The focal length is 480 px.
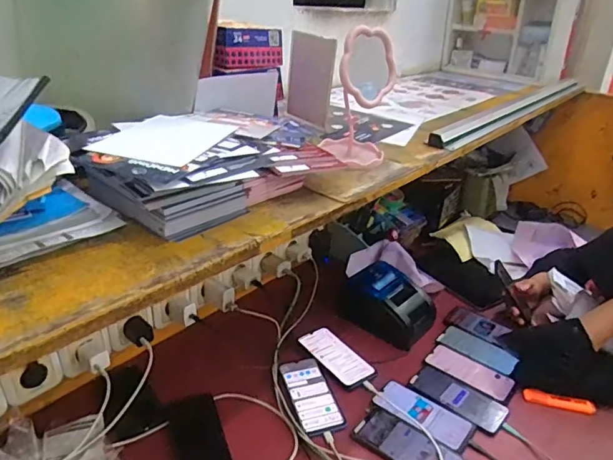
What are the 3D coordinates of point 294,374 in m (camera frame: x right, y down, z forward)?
(-0.023, 0.269, 0.888)

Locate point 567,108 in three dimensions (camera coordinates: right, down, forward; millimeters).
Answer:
(875, -407, 1599)

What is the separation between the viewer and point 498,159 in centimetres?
159.9

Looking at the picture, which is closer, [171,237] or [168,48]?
[171,237]

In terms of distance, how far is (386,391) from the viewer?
2.846 ft

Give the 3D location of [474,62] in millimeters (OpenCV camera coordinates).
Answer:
(575, -573, 1639)

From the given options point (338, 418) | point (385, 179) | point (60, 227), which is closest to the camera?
point (60, 227)

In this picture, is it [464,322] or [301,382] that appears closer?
[301,382]

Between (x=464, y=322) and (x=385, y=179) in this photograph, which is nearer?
(x=385, y=179)

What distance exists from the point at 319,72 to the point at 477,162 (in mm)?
950

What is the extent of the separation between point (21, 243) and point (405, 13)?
146.4cm

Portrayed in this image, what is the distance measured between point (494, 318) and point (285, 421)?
1.930 ft

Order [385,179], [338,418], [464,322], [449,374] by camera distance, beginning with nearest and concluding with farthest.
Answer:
[385,179], [338,418], [449,374], [464,322]

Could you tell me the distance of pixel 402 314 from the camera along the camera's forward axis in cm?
98.1

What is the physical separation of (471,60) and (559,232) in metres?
0.669

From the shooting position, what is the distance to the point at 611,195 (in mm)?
1539

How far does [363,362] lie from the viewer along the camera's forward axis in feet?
3.026

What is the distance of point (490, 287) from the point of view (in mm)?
1301

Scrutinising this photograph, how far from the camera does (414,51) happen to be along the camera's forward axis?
1629 mm

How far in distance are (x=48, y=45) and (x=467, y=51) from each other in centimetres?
144.3

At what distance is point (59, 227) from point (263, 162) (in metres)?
0.206

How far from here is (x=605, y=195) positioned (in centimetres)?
155.5

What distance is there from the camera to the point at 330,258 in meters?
1.206
